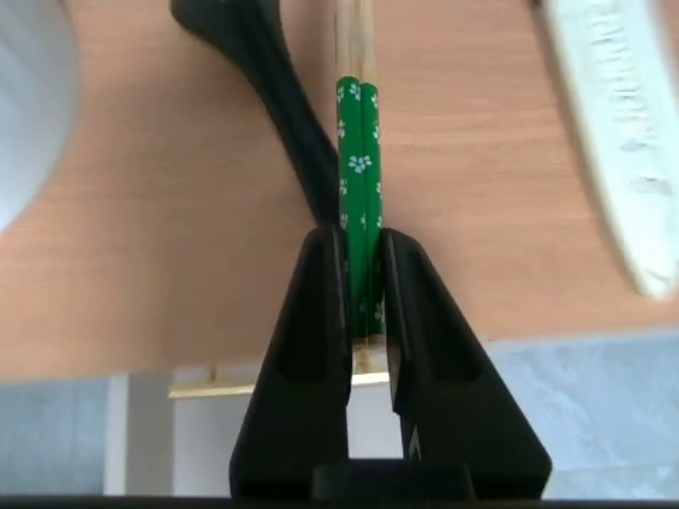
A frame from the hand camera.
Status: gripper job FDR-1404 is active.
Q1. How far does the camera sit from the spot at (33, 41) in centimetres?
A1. 17.4 cm

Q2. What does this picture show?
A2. A black gripper holds a pair of thin wooden sticks with floral-patterned ends, like chopsticks, above a wooden surface with a dark utensil-like object and pale items nearby.

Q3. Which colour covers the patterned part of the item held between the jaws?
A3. Green

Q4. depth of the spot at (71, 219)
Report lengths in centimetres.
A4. 19.7 cm

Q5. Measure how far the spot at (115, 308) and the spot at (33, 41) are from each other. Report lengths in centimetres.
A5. 10.9 cm

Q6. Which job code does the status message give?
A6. FDR-1404

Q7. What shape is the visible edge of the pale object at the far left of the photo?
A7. Its visible edge is curved and rounded.

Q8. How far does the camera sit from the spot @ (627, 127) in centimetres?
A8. 20.8 cm

